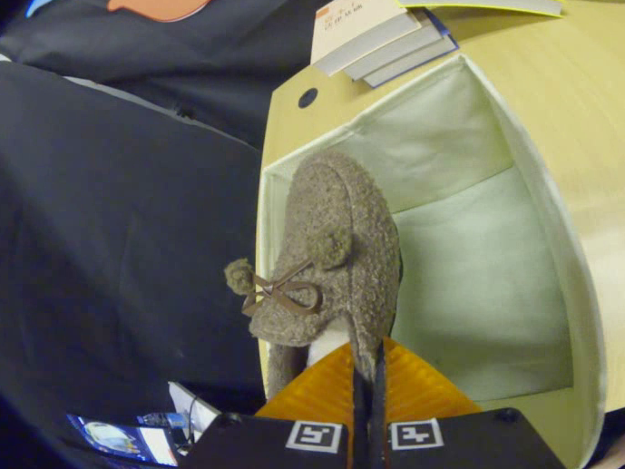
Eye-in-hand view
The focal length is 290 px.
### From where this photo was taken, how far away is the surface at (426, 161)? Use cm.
23.0 cm, roughly.

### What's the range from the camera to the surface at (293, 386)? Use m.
Its depth is about 0.097 m.

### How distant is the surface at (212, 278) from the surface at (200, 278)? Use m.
It's about 0.038 m.

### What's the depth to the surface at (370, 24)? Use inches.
11.3 in.

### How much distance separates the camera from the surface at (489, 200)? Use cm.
The surface at (489, 200) sits about 26.1 cm away.

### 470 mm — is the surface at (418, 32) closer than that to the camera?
yes

